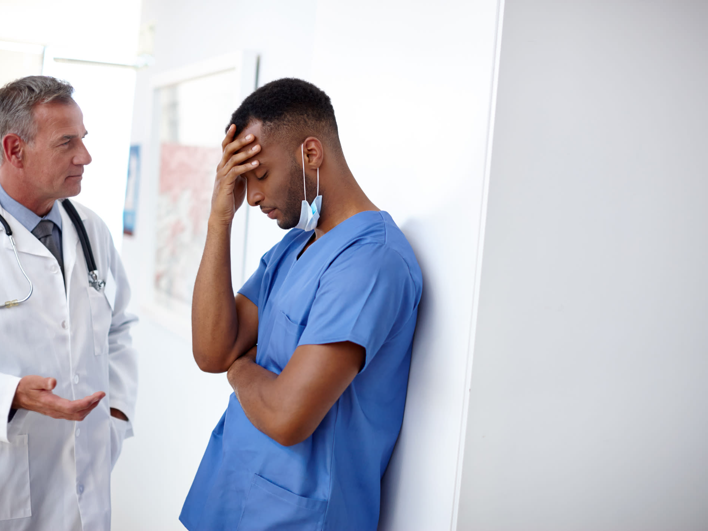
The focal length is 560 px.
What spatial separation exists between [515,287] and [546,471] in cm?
38

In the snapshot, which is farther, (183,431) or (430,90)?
(183,431)

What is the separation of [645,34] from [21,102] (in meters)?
1.50

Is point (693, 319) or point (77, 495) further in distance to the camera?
point (77, 495)

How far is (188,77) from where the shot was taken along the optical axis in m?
2.50

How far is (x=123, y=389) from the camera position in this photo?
1742mm

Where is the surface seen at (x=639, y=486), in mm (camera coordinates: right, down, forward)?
(607, 470, 1182)

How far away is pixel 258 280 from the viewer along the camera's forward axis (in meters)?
1.45

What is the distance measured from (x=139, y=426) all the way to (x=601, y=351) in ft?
8.71

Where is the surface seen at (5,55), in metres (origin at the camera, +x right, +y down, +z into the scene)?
(-2.22, -1.34, 3.54)

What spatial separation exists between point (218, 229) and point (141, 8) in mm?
2683

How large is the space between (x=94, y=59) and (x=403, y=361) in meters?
3.24

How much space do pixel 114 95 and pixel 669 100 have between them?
136 inches

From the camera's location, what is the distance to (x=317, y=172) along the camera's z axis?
3.93 ft

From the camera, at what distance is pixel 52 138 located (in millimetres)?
1492

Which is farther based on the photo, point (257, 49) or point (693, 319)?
point (257, 49)

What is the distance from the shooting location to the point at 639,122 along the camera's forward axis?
1.10 m

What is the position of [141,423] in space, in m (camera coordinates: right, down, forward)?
(-1.16, 0.86, 3.04)

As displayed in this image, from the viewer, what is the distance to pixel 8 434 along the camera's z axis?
1333mm

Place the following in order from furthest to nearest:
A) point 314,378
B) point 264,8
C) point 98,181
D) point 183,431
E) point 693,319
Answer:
point 98,181, point 183,431, point 264,8, point 693,319, point 314,378

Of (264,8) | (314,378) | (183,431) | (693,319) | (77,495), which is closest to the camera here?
(314,378)

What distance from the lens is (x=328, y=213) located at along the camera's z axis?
1239 mm

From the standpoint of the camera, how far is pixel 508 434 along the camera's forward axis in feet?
3.51
